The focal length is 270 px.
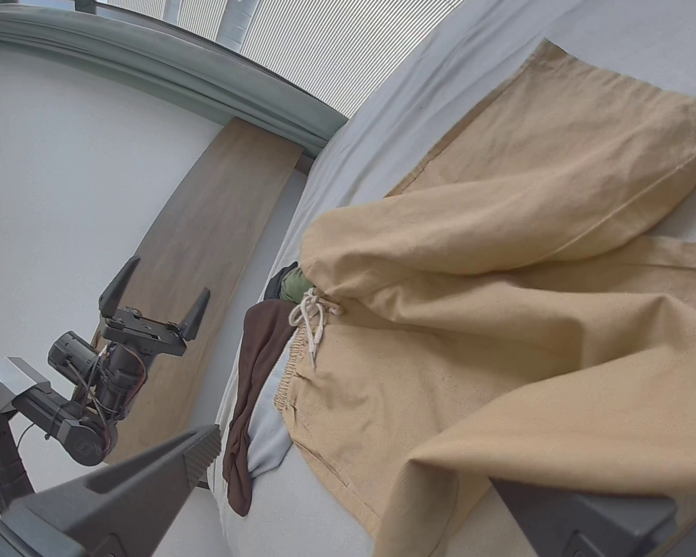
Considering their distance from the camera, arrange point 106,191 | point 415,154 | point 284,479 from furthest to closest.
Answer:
point 106,191, point 415,154, point 284,479

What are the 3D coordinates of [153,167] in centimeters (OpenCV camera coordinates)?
(-82.7, -48.7, 95.0)

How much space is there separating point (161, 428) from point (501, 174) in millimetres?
1016

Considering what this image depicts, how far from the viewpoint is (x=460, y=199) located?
0.196 m

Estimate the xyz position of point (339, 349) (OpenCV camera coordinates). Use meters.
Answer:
(-0.009, 0.077, 0.288)

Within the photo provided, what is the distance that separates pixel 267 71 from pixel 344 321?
127.6 centimetres

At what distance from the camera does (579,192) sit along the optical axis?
10.4cm

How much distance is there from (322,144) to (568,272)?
130.4cm

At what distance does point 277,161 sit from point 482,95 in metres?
1.080

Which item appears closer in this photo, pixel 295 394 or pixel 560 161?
pixel 560 161

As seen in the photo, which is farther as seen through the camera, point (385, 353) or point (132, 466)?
point (385, 353)

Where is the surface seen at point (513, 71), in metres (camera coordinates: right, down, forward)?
(0.195, -0.246, 0.241)

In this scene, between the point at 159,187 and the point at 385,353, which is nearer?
the point at 385,353

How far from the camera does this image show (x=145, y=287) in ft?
2.525

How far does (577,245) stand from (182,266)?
102.0cm

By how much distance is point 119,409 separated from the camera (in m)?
0.250

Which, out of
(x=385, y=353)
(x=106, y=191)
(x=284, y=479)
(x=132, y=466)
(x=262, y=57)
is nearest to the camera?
(x=132, y=466)

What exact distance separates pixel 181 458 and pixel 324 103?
1378 mm

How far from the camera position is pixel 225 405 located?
2.174 feet

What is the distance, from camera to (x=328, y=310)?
0.346 metres

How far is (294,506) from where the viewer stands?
0.252 m

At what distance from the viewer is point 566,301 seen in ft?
0.336

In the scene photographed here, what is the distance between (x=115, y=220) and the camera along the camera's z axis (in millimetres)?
808
